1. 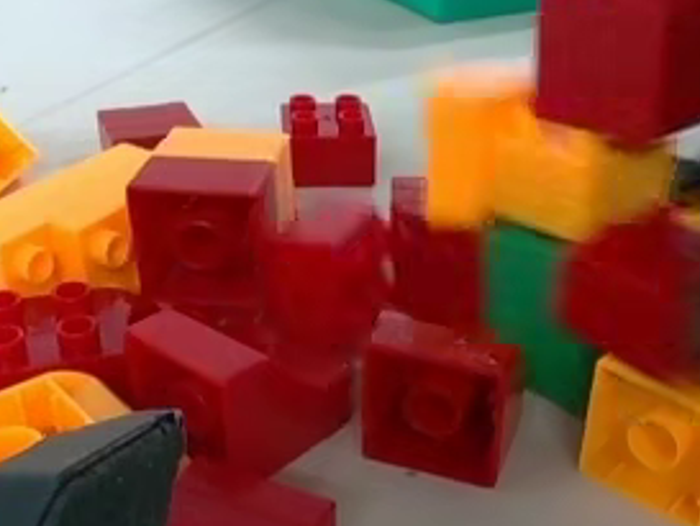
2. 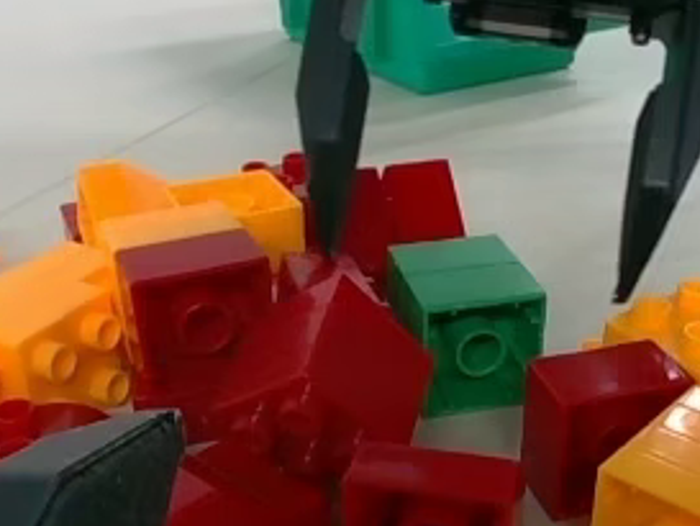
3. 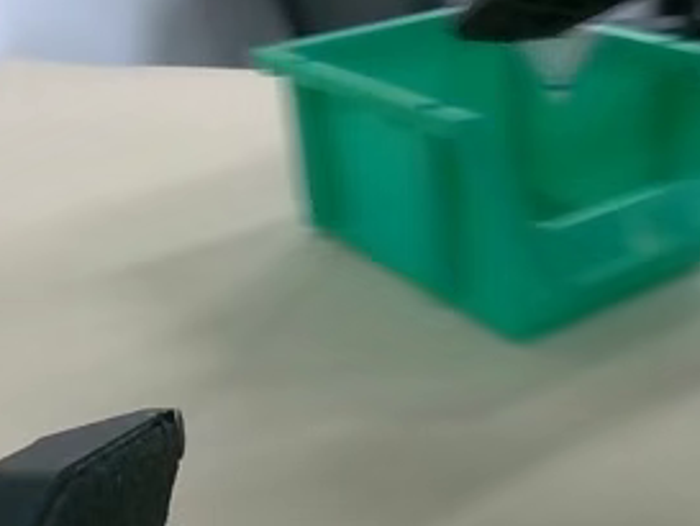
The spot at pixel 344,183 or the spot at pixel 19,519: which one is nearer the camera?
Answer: The spot at pixel 19,519
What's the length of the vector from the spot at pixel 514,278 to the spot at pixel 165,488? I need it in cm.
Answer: 26.5 cm
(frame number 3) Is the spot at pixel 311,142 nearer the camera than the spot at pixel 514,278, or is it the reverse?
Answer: The spot at pixel 514,278
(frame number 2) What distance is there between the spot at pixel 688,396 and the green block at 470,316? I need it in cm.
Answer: 5.6 cm
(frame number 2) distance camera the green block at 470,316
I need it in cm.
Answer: 22.5 cm
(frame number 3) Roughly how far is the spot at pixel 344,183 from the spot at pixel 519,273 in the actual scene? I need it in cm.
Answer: 11.2 cm
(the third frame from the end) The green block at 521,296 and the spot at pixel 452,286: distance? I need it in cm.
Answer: 2.2 cm
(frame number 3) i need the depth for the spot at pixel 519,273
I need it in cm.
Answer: 34.9 cm
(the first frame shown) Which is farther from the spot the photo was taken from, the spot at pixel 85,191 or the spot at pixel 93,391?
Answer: The spot at pixel 85,191
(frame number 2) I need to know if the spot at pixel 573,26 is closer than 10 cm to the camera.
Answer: No
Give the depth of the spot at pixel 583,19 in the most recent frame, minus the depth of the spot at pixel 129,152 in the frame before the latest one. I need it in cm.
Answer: -10.4 cm
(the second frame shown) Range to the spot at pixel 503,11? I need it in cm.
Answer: 25.9 cm
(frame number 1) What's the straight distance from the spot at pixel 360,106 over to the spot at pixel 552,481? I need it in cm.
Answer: 16.3 cm
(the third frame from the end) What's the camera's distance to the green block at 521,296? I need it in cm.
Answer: 22.1 cm
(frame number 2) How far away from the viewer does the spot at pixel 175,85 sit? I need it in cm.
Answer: 52.5 cm
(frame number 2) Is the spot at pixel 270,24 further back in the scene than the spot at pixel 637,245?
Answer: Yes
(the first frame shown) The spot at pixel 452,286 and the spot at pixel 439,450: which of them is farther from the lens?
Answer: The spot at pixel 452,286
